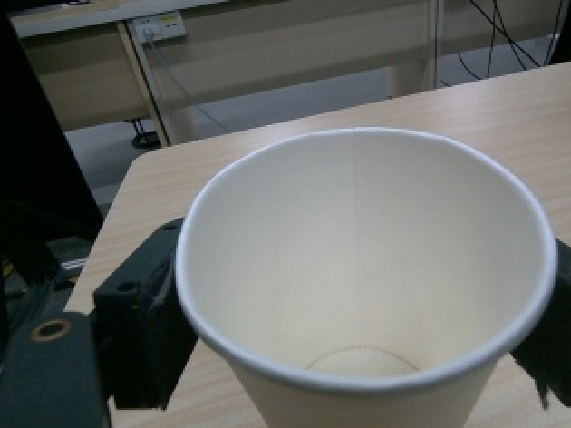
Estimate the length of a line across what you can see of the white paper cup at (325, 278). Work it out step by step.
Physical span ≈ 6.1 cm
Edge pixels: (176, 278), (553, 278)
Span in pixels = 553 − 176 = 377 px
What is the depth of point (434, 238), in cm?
9.6
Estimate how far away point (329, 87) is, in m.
2.43
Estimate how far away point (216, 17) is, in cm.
144.7
